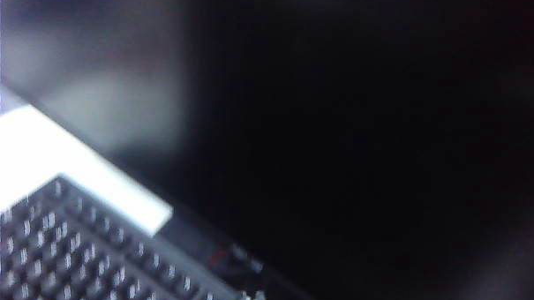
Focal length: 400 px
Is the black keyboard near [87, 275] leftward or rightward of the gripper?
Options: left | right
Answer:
left
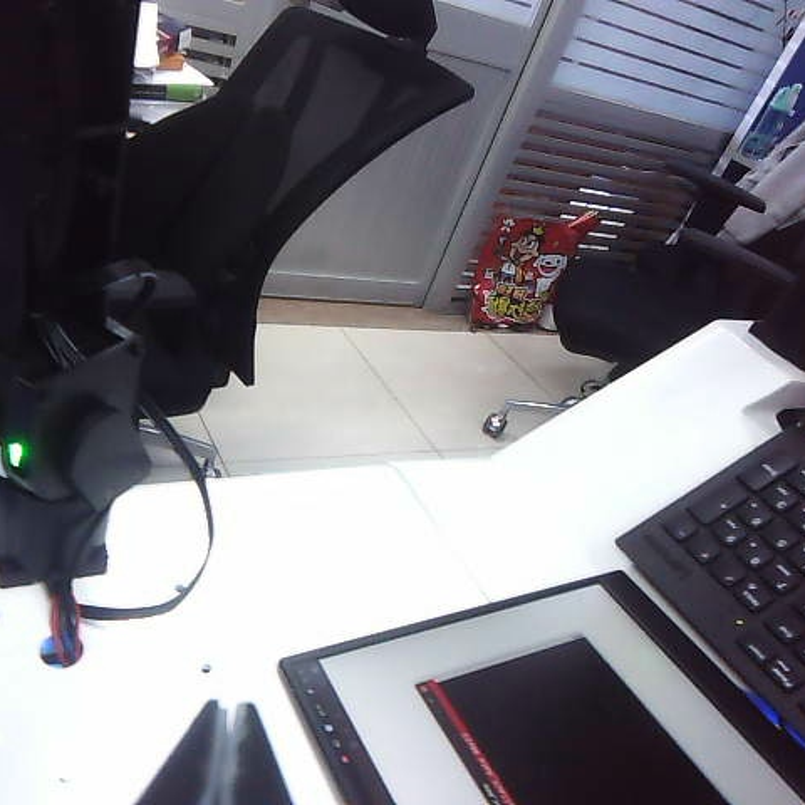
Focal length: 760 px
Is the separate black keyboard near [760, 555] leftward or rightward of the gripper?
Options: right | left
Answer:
right
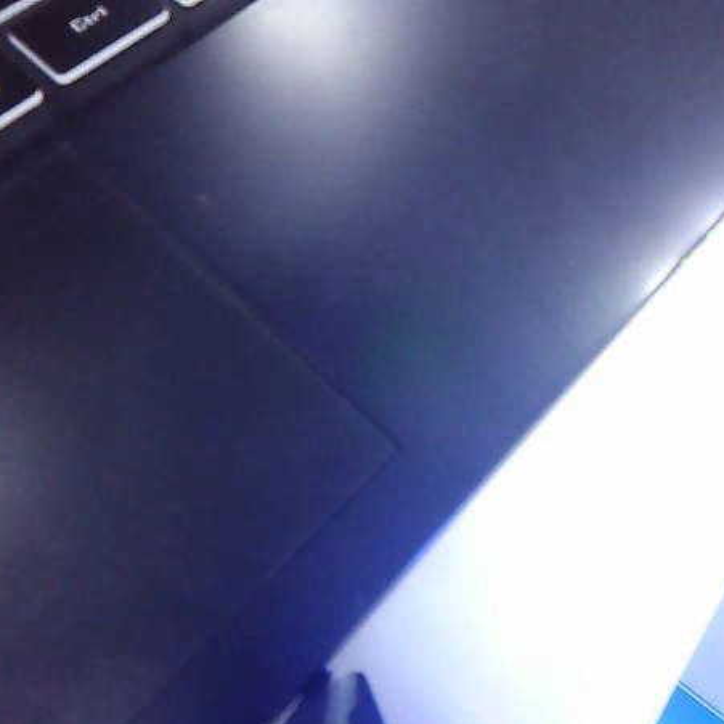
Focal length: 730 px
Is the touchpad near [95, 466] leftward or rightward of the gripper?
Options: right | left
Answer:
left
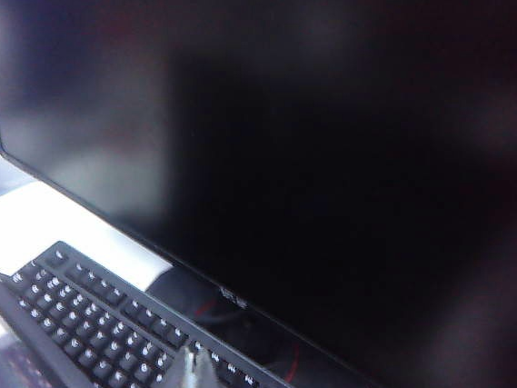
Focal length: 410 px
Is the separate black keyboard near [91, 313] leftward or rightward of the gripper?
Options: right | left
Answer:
left
